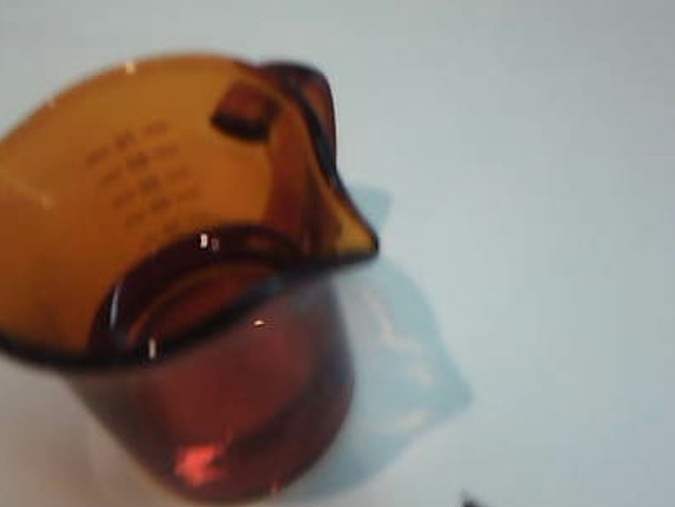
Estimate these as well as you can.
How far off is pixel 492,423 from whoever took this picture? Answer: ~14.8 cm.
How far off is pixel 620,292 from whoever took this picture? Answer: ~16.1 cm.
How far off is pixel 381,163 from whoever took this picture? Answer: ~19.2 cm.
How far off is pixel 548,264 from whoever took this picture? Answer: ~16.7 cm.
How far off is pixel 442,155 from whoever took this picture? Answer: ~19.0 cm.
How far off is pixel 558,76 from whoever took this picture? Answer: ~20.0 cm.
